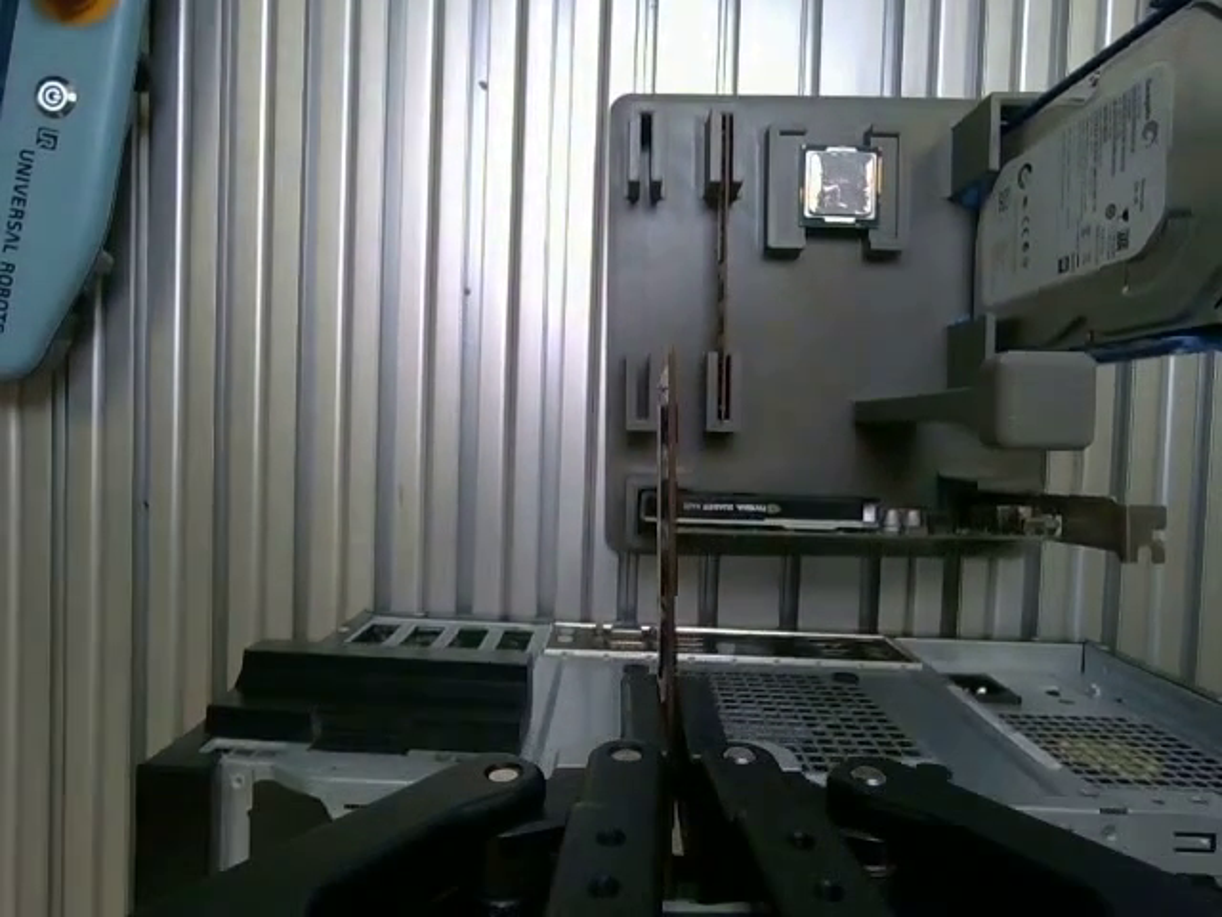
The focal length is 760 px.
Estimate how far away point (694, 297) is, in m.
0.352
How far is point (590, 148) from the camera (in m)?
0.353
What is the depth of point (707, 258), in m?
0.351
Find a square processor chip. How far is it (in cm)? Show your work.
Location: (842, 176)
Edge pixels: (842, 148), (842, 228)
Size in the image = 228 − 148 = 80 px
Actual size ≈ 3.5 cm
Depth = focal length × actual size ÷ size in the image = 760 × 3.5 ÷ 80 = 33.2 cm
